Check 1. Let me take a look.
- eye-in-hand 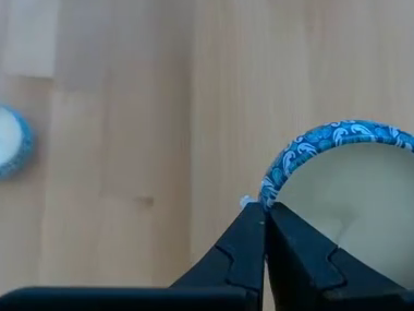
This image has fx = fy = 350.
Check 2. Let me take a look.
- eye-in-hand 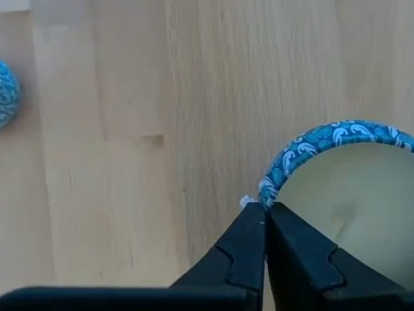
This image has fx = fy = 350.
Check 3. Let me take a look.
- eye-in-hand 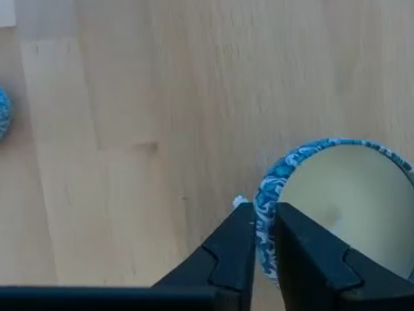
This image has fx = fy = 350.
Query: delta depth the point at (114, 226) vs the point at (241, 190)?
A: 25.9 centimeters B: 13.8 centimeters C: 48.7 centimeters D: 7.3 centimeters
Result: B
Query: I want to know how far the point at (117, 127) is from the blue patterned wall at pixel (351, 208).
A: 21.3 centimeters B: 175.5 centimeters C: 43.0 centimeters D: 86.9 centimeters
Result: A
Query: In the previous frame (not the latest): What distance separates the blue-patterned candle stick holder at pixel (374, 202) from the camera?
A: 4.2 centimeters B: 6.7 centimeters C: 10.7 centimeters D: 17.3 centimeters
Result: C
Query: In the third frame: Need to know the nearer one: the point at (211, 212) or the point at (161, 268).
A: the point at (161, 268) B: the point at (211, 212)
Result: B
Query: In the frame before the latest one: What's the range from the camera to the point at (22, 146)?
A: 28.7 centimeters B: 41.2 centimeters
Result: A
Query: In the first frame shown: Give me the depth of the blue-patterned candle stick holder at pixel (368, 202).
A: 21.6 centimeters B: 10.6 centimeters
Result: B
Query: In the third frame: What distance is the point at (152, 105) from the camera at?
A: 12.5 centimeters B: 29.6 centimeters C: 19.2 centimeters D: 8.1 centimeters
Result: B
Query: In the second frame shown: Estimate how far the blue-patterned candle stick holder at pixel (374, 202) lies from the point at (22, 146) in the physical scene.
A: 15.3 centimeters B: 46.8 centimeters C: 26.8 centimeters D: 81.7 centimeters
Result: C
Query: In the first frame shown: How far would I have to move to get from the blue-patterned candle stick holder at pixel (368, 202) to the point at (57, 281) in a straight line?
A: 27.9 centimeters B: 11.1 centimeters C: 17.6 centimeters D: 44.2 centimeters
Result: A
